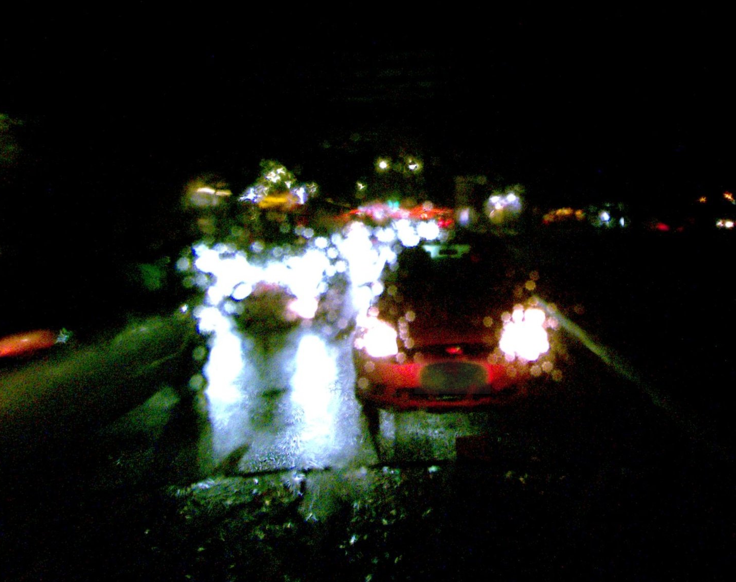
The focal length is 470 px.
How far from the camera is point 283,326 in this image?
8.58 meters

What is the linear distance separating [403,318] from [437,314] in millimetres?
298

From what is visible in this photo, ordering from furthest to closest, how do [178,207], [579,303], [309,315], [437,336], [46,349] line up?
[178,207] > [309,315] > [579,303] > [437,336] > [46,349]

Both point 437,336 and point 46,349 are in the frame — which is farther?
point 437,336

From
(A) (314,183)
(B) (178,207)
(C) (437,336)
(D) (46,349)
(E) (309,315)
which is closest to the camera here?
(D) (46,349)

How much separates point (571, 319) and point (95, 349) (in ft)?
18.6

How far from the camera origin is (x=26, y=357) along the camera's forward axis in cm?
323

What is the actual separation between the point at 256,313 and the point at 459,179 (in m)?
34.5

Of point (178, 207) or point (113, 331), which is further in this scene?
point (178, 207)

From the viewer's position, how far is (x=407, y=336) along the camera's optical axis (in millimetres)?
3791

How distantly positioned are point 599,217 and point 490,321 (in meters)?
62.7

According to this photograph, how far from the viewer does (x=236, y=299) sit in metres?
8.65

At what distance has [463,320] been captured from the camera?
151 inches

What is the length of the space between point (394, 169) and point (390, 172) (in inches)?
36.5

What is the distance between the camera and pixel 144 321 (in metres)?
4.18

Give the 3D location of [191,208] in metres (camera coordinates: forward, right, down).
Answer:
(23.23, -7.96, -3.93)

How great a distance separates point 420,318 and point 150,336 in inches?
85.9

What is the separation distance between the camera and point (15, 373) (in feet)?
9.39

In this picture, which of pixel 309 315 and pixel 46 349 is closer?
pixel 46 349

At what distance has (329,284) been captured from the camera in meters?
9.60

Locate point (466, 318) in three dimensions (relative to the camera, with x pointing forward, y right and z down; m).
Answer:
(3.94, 0.85, 0.23)

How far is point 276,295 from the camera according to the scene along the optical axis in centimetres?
861

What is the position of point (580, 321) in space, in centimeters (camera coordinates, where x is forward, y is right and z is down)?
(644, 309, 47)
